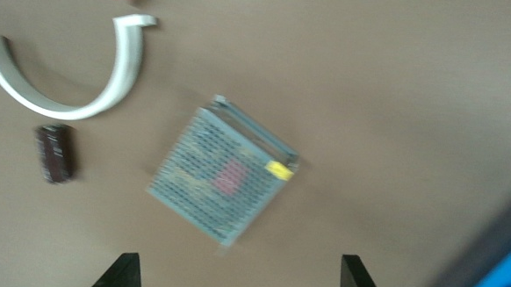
**Question:** When the gripper slides sideways to push the curved white strip, which side of the gripper trails, right or left, from the camera's view?
**Answer:** Right.

**Question:** From the camera's view, if a tape measure were pulled out from the gripper to reach the curved white strip, which way would it extend, left or right?
**Answer:** Left.

**Question:** On a centred gripper, which side is a bumper pad against the dark maroon electrolytic capacitor least needed, right or left?
**Answer:** Right.

